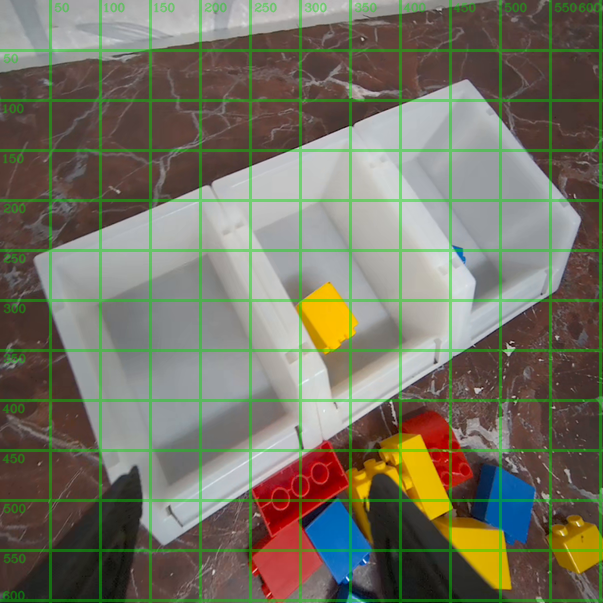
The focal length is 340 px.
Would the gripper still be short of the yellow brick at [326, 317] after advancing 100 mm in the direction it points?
Yes.
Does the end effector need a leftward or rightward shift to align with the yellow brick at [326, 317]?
Right.
